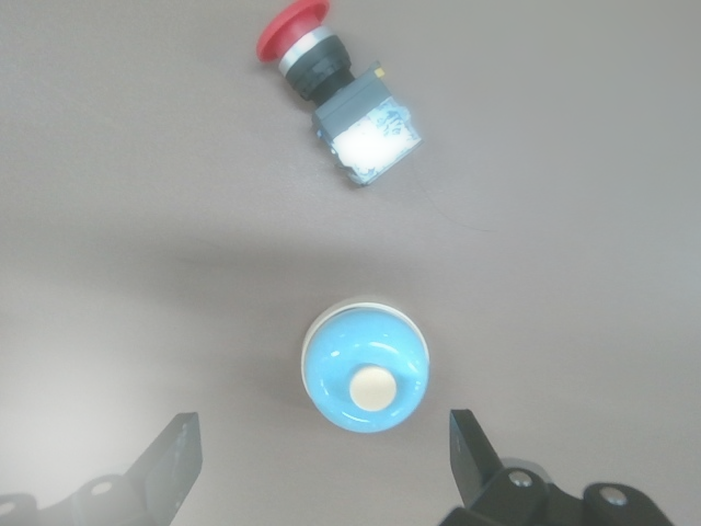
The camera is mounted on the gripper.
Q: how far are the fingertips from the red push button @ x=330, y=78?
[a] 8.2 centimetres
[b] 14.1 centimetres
b

